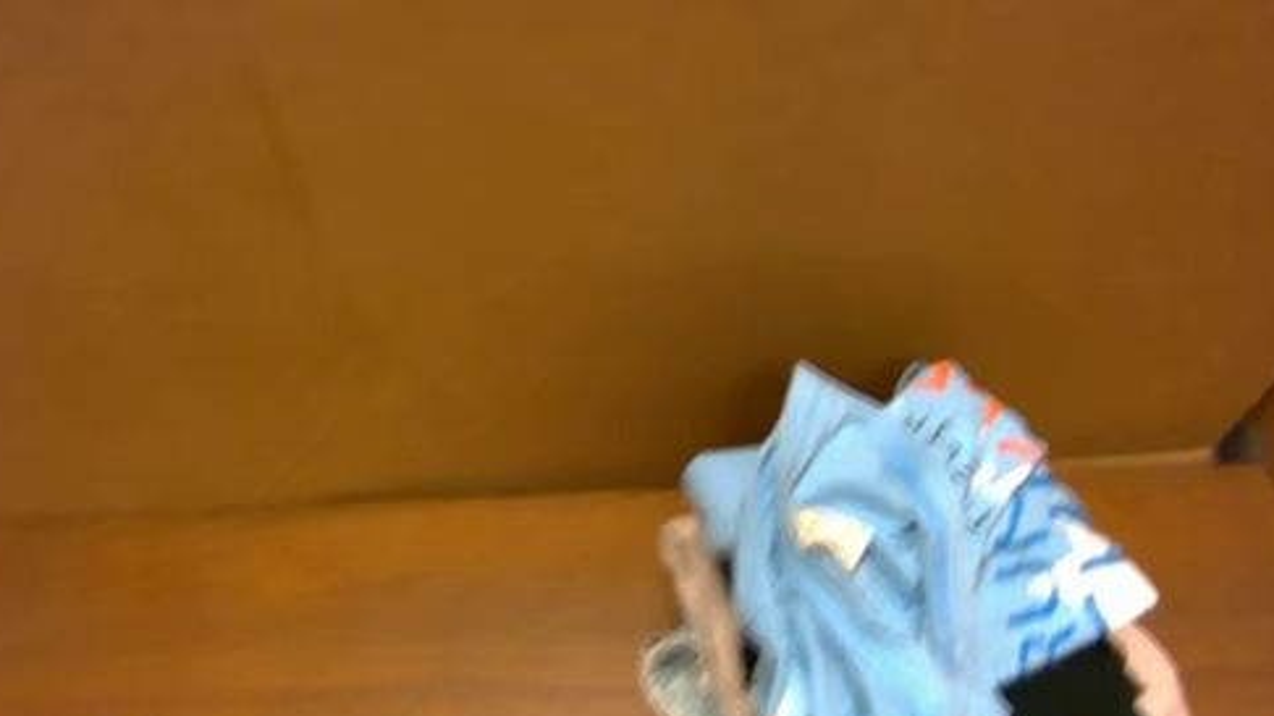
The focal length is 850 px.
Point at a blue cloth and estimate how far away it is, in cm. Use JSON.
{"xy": [889, 633], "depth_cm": 40.5}
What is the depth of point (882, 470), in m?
0.427
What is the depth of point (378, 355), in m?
0.554
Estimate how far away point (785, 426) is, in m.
0.442
